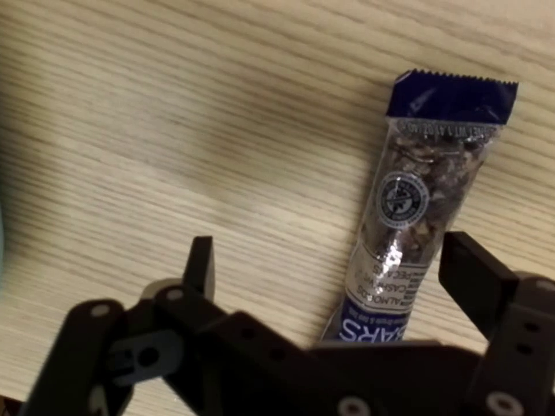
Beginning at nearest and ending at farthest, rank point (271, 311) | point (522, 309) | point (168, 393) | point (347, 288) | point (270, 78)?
point (522, 309), point (270, 78), point (347, 288), point (271, 311), point (168, 393)

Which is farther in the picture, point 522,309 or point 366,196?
point 366,196

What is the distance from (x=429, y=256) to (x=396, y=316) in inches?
1.15

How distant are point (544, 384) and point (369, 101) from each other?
0.357ft

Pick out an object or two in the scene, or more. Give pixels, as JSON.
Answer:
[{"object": "clear-and-purple wrapped nut bar", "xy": [412, 190]}]

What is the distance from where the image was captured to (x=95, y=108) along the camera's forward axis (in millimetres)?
162

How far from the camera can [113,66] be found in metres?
0.155

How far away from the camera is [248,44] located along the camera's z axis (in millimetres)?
152

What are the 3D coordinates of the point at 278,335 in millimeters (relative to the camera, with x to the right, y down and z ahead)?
(0, 28, 92)

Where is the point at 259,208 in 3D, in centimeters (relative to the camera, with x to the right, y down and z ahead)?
(-0.8, 0.0, 17.9)

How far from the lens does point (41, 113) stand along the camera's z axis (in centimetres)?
16.3

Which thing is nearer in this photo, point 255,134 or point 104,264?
point 255,134

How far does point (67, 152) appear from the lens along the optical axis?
0.556 ft

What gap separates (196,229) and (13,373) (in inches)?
5.54

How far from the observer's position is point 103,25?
14.9cm

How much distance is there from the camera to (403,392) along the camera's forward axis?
0.279ft

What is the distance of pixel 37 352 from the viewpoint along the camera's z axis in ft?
0.706

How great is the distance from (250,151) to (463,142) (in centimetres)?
7.6
